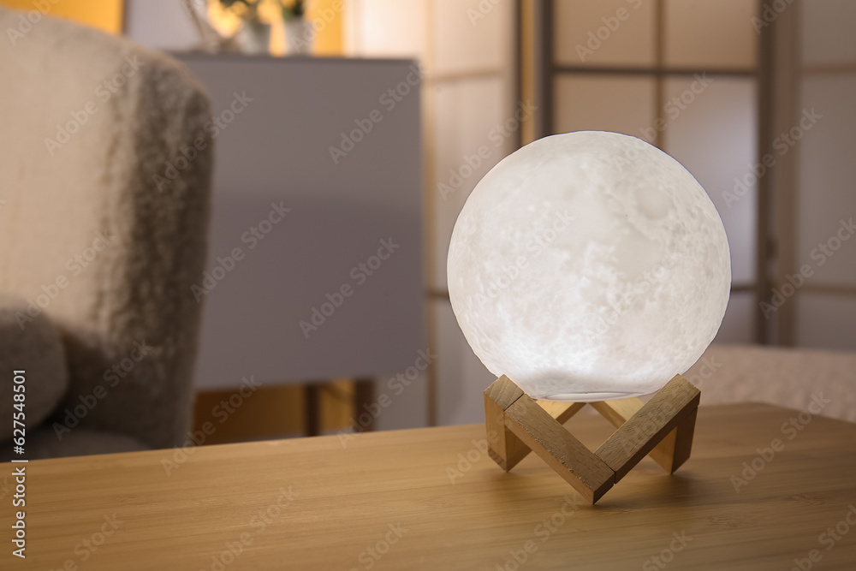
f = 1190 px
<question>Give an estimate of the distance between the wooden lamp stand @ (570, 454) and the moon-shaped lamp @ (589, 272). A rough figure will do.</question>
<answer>4 in</answer>
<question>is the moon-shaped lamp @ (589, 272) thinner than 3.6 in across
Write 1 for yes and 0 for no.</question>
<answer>0</answer>
